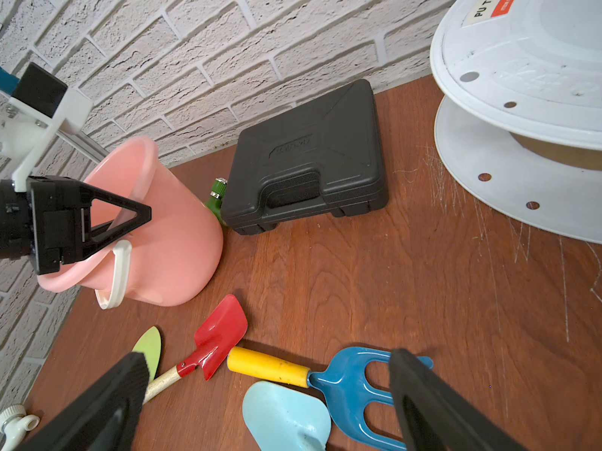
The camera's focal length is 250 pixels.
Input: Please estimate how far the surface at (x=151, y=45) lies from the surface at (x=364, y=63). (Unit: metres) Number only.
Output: 0.379
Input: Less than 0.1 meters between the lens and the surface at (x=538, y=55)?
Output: no
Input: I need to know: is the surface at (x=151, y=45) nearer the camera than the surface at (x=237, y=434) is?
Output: no
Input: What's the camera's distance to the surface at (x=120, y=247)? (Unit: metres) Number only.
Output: 0.256
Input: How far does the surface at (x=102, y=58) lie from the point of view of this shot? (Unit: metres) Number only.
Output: 0.432
